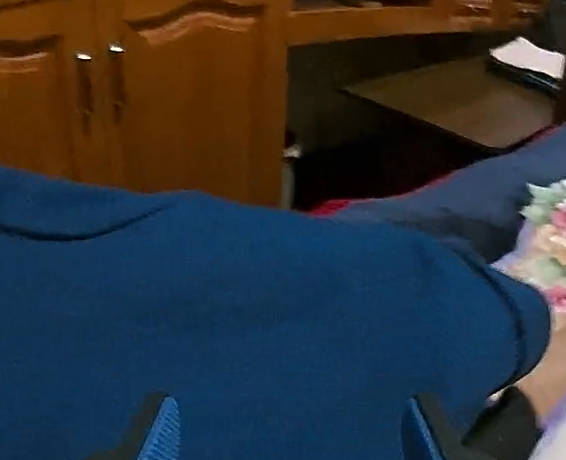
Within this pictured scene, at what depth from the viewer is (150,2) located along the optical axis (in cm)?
74.4

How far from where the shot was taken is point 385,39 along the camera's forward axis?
1.174m

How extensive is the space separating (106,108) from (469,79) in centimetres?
82.0

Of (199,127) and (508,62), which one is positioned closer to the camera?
(199,127)

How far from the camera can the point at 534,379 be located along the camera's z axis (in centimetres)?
28.3

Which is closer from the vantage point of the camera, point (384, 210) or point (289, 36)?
point (384, 210)

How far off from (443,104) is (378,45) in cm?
27.1

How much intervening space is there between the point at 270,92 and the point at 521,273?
2.253 ft

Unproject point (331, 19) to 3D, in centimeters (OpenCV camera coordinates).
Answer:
(9.3, -41.0, 98.4)

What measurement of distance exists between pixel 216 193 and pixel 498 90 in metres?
0.666

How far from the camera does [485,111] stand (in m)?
0.974

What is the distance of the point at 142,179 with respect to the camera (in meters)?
0.883

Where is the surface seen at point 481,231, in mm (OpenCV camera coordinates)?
(172, 0, 444)

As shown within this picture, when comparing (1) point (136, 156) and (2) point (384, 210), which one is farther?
(1) point (136, 156)

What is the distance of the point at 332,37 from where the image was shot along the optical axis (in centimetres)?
100.0

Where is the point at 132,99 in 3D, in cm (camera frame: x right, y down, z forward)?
(-23.5, -20.6, 80.3)

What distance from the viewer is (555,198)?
0.521 metres

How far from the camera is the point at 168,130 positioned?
87.0 cm

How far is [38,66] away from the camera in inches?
26.86

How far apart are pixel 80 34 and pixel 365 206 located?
51.3 centimetres

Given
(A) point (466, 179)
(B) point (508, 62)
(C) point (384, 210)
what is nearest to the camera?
(C) point (384, 210)

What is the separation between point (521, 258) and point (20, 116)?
67.1 centimetres

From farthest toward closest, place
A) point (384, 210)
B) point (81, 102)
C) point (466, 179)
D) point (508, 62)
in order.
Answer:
point (508, 62), point (81, 102), point (466, 179), point (384, 210)
